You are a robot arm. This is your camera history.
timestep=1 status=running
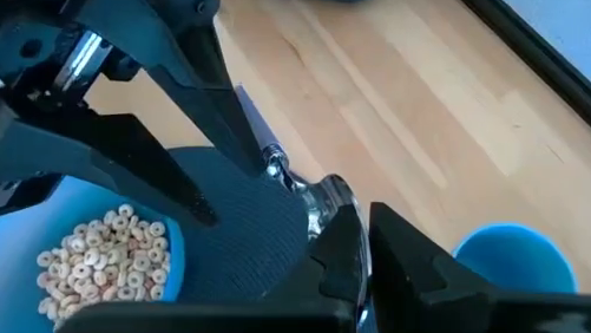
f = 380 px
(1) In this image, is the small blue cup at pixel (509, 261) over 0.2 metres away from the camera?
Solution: Yes
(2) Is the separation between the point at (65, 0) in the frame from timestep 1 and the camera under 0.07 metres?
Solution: No
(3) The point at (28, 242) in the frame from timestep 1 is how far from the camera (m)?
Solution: Approx. 0.361 metres
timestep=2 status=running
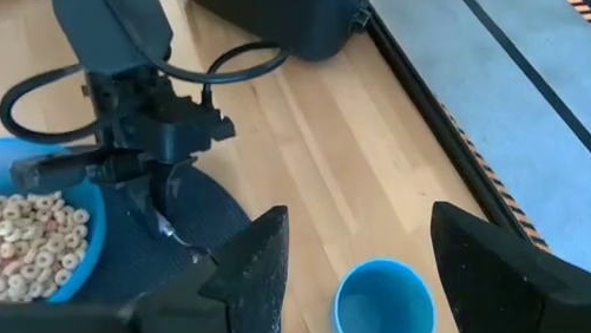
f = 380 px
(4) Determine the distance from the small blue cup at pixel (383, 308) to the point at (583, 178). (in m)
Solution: Approx. 1.544 metres
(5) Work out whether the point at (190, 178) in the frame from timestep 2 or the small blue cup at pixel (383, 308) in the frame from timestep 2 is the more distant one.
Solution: The point at (190, 178) in the frame from timestep 2
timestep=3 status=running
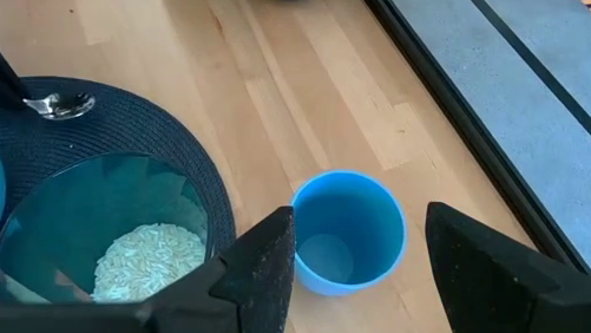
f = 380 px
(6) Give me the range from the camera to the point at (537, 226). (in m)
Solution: Approx. 0.349 metres
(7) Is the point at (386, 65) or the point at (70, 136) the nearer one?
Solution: The point at (70, 136)
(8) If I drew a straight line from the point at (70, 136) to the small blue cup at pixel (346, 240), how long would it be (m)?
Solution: Approx. 0.276 metres
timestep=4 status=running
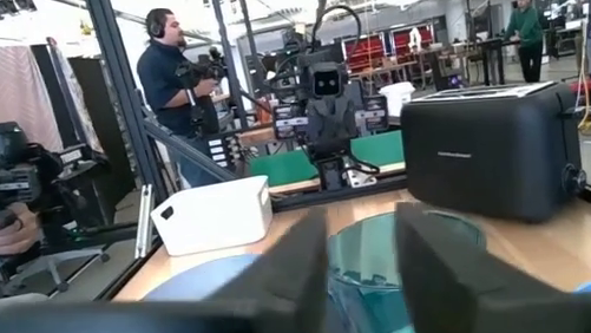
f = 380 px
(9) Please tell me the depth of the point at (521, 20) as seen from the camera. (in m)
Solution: Approx. 4.308 metres
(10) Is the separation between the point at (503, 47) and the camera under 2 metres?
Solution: No
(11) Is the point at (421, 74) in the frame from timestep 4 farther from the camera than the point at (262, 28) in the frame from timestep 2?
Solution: Yes
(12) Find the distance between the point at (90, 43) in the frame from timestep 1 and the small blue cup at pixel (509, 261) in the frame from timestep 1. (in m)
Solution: Approx. 0.304 metres
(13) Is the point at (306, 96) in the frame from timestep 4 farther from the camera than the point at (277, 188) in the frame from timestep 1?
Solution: Yes
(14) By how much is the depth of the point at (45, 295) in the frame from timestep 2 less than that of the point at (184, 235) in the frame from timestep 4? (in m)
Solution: 0.313 metres
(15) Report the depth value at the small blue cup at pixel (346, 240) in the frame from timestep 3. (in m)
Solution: Approx. 0.335 metres
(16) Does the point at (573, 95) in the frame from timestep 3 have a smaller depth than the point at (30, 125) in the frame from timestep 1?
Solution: No
